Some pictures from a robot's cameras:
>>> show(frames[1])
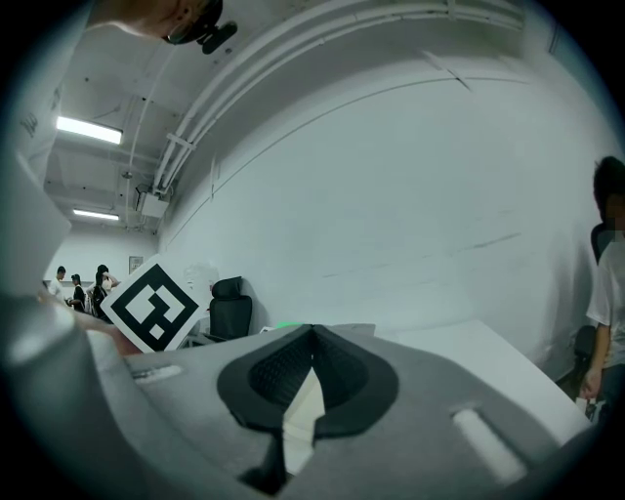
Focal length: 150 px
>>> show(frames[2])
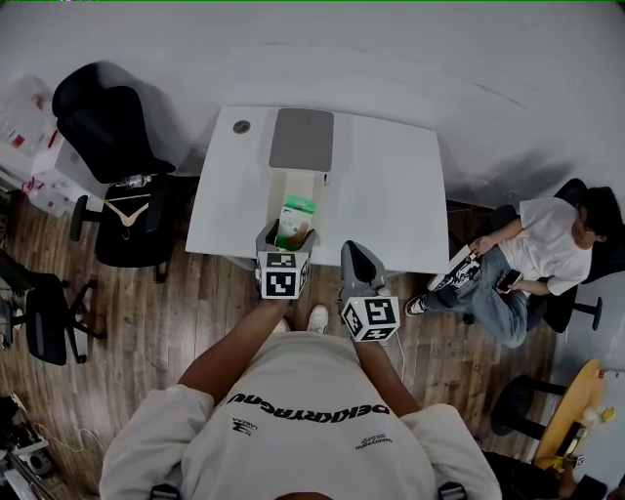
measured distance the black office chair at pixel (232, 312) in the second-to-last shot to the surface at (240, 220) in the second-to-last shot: 722mm
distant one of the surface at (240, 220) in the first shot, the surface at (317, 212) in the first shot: The surface at (240, 220) in the first shot
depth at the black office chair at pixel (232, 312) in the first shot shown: 933mm
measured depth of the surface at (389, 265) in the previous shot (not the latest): 615mm
